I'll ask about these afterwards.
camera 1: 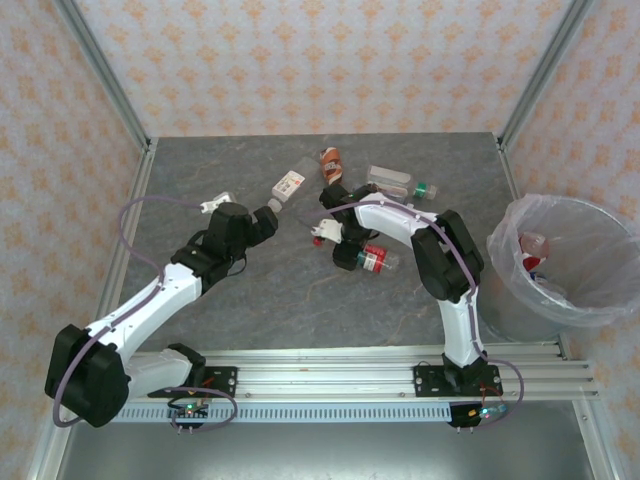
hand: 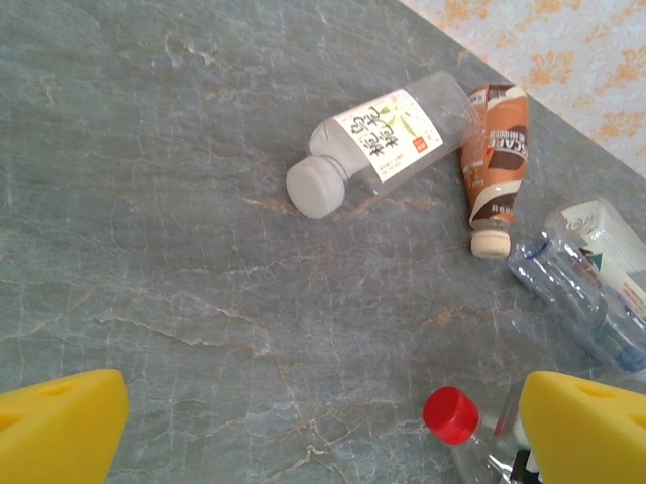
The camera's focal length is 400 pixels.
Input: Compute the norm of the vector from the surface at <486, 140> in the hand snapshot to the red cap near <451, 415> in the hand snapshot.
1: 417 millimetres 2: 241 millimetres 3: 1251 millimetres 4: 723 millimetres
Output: 2
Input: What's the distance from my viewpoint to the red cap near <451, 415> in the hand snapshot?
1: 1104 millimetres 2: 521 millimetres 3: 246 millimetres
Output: 3
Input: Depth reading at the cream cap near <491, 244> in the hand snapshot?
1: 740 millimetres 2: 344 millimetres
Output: 2
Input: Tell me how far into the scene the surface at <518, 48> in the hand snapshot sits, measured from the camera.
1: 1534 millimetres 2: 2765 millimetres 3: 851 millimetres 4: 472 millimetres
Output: 4
